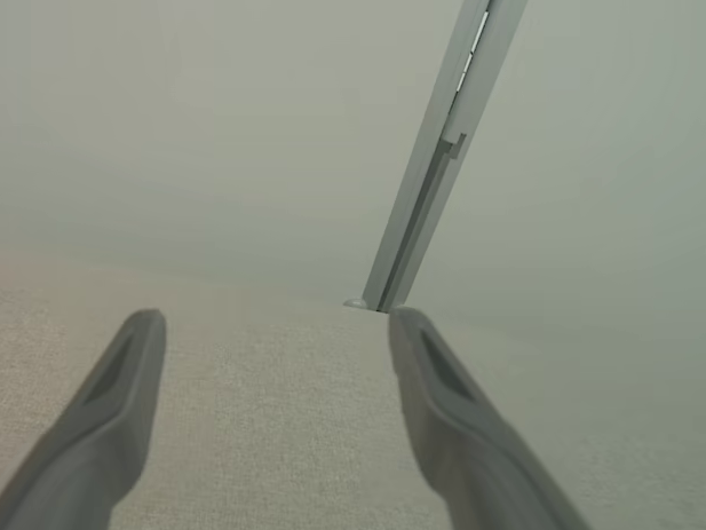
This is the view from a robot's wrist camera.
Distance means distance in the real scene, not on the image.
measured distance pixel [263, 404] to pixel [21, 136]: 0.528 m.
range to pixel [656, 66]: 0.759 m.
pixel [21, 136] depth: 0.648 m.
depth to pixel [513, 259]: 0.847 m.
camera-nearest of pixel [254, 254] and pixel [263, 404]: Pixel [263, 404].
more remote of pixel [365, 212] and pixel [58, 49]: Pixel [365, 212].
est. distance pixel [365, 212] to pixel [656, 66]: 0.410 m.
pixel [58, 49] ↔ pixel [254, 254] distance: 0.346 m.
